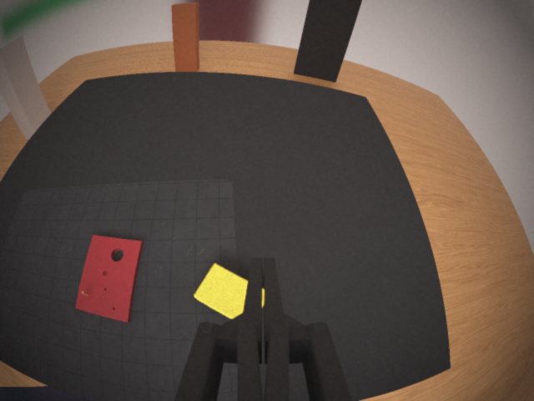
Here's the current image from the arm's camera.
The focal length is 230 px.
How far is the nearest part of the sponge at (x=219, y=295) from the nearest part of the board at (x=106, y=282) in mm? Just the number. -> 105
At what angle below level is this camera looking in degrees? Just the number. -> 54
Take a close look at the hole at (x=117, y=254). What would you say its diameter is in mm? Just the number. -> 25
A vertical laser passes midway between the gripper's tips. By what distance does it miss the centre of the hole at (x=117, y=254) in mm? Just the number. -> 233
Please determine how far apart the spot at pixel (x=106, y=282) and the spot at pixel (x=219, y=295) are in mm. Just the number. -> 193
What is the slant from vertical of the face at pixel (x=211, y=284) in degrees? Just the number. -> 90
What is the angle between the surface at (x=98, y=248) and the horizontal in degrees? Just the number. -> 0
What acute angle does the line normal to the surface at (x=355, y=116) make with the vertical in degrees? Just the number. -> 0
